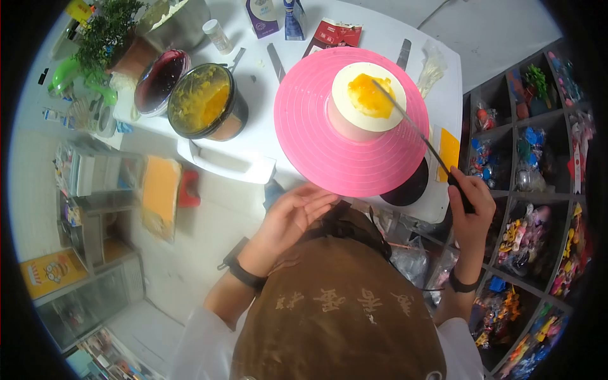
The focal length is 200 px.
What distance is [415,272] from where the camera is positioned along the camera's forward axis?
0.851m

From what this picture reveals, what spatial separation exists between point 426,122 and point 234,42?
23.01 inches

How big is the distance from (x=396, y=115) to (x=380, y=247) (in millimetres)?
251

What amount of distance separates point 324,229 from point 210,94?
0.352 metres

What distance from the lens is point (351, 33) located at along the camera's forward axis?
421 millimetres

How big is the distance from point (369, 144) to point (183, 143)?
0.486 meters

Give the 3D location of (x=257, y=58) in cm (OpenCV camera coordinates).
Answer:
(-13.2, -35.3, 46.1)

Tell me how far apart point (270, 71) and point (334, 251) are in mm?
461

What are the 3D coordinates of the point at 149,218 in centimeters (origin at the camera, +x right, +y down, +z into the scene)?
(-117.7, 27.3, 111.2)

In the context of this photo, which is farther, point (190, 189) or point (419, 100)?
point (190, 189)

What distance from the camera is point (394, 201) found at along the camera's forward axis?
0.446m

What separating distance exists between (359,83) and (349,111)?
49 mm

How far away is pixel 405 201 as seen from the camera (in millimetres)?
442

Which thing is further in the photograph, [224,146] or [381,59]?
[224,146]

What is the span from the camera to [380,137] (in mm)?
320

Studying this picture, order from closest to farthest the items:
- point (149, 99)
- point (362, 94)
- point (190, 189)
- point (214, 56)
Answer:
1. point (362, 94)
2. point (149, 99)
3. point (214, 56)
4. point (190, 189)

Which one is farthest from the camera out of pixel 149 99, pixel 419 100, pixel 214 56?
pixel 214 56

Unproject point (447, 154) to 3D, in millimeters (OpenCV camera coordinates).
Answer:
(404, -80, 437)

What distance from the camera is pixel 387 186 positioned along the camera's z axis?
0.324 metres

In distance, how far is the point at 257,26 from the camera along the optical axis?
412 millimetres

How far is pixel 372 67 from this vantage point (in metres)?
0.245

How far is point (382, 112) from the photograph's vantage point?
9.71 inches

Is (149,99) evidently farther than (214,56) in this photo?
No
